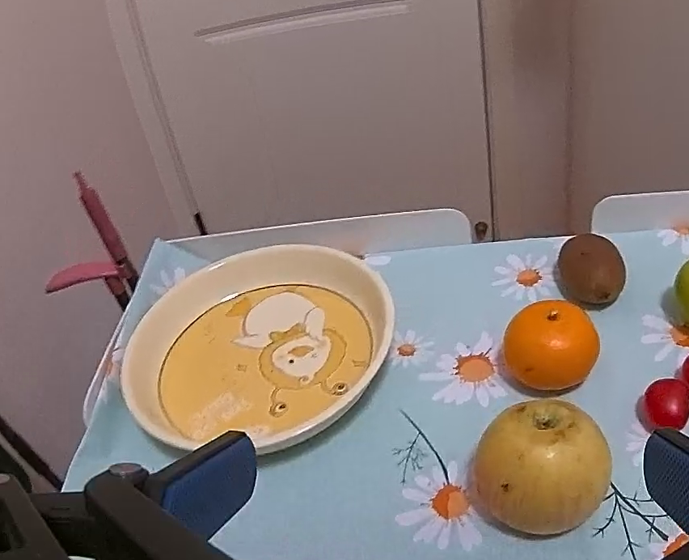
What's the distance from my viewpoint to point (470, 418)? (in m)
0.370

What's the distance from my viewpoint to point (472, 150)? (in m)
1.389

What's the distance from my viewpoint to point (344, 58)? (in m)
1.276

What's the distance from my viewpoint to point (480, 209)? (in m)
1.493

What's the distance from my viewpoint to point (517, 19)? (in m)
1.173

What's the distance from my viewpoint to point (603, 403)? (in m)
0.355

